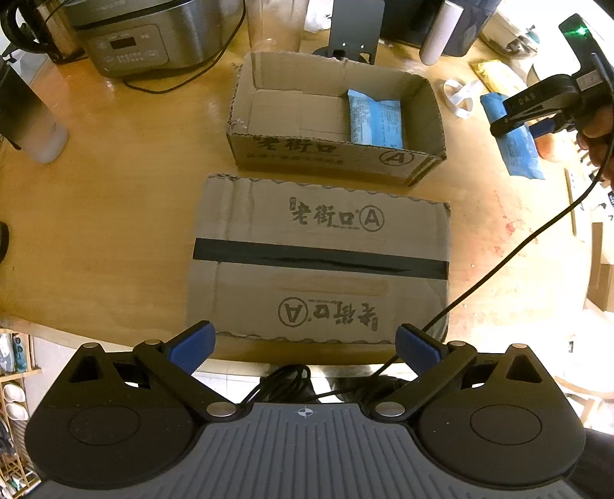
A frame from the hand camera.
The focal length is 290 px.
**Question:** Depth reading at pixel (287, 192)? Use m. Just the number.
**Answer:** 0.217

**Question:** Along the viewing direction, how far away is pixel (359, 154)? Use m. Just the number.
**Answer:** 0.251

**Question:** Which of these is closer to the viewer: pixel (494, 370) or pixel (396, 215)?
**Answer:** pixel (494, 370)

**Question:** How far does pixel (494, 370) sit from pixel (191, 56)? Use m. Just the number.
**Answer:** 0.406

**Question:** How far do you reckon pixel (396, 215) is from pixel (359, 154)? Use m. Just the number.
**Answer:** 0.074

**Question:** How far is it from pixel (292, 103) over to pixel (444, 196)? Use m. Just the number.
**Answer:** 0.217

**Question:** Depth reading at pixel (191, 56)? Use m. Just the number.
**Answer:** 0.255

